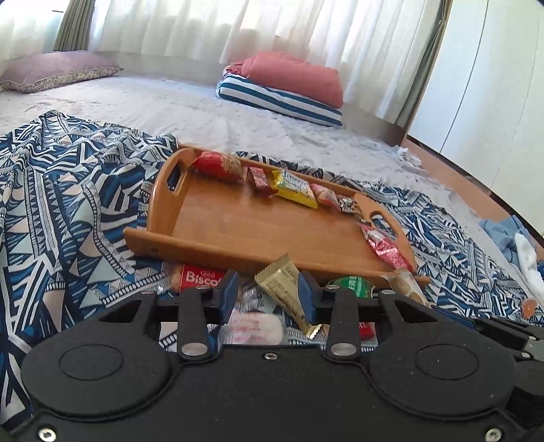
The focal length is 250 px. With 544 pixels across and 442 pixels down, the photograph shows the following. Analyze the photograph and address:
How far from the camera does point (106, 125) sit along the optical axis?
0.450 metres

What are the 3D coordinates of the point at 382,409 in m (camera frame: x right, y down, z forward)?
(0.024, 0.041, 0.038)

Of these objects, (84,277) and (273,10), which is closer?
(84,277)

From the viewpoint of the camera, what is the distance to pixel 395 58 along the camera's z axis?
53.47 inches

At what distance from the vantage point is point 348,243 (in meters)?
0.352

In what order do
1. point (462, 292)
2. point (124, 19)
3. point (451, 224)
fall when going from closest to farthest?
point (462, 292) < point (451, 224) < point (124, 19)

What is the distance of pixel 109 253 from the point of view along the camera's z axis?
0.662 feet

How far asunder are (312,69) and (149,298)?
135.4cm

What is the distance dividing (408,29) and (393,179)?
136.5 cm

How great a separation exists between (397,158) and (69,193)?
1309mm

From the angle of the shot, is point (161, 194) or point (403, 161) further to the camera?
point (403, 161)

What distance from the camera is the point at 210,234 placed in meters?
0.273

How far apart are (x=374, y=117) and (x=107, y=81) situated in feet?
5.427

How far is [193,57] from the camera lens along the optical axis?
123.2cm

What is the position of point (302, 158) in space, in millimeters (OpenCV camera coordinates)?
(78, -135, 607)

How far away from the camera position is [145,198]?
0.285m

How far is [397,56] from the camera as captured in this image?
134.4 centimetres

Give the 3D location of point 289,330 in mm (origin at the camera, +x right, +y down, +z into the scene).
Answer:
(17, 102, 206)

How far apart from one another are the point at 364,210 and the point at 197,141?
368mm

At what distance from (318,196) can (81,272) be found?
35.6cm

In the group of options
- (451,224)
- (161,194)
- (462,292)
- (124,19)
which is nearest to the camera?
(161,194)

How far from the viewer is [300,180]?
44.3cm
